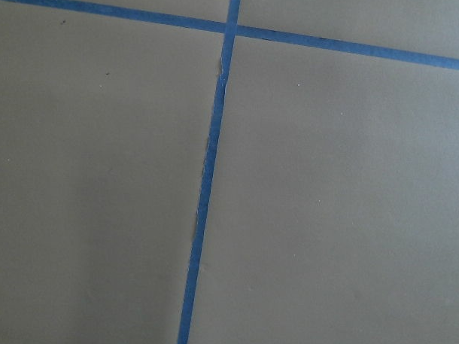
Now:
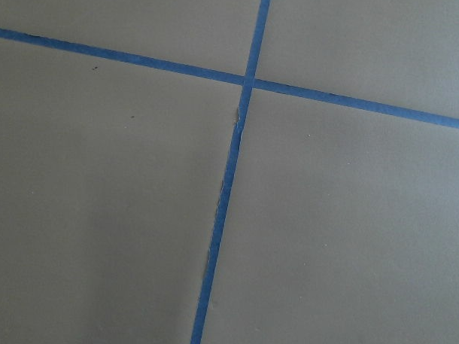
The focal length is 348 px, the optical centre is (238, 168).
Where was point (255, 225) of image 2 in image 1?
[244, 183]
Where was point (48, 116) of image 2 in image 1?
[17, 77]
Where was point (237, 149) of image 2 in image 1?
[221, 103]
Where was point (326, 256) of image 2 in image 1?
[320, 212]
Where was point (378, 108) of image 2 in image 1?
[372, 52]
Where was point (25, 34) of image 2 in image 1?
out of view
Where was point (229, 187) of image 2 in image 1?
[215, 145]
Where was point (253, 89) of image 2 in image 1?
[236, 36]
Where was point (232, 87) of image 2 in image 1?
[213, 36]
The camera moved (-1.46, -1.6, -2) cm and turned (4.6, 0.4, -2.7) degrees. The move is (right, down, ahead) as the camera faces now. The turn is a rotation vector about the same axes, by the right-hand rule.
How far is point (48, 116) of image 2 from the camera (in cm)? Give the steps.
In image 1: (17, 77)
Lens distortion: small
Without the rotation = (17, 77) rotated by (-4.6, -0.4, 2.7) degrees = (22, 96)
Disparity in x = 22 - 48 = -26 px
Pixels from centre = 22 - 238 = -216 px
Depth = (focal length * move right - pixels from centre * move ahead) / disparity = (348 * (-1.46) - (-216) * (-2)) / (-26) = (-508.08 - 432) / (-26) = -940.08 / (-26) = 36.2 cm
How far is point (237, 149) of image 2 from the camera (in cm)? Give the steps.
In image 1: (221, 103)
Lens distortion: small
Without the rotation = (221, 103) rotated by (-4.6, -0.4, 2.7) degrees = (221, 131)
Disparity in y = 131 - 149 = -18 px
Pixels from centre = 131 - 168 = -37 px
Depth = (focal length * move down - pixels from centre * move ahead) / disparity = (348 * (-1.6) - (-37) * (-2)) / (-18) = (-556.8 - 74) / (-18) = -630.8 / (-18) = 35.0 cm
